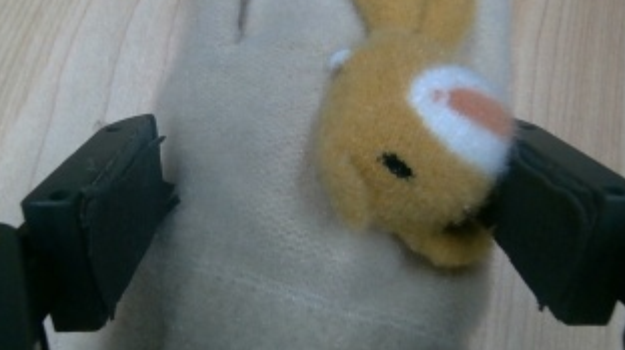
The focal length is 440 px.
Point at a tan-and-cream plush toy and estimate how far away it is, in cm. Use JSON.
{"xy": [415, 137], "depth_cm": 7.3}
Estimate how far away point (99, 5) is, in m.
0.143
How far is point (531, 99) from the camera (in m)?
0.136
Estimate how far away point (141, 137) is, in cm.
9.1
